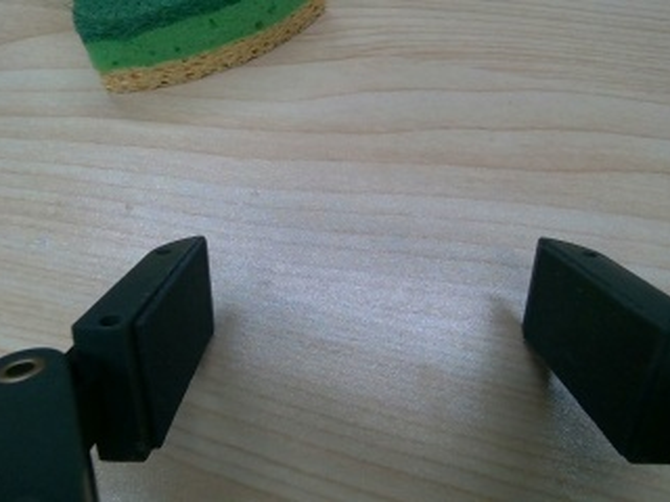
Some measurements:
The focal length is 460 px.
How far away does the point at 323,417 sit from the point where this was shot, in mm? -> I'd say 96 mm.
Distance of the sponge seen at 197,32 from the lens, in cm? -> I'd estimate 12.9 cm.
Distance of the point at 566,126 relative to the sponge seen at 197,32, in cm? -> Around 11.1 cm.
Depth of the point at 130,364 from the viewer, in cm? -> 6.1 cm.
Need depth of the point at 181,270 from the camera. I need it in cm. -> I'd estimate 7.7 cm.
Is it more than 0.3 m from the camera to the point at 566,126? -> no
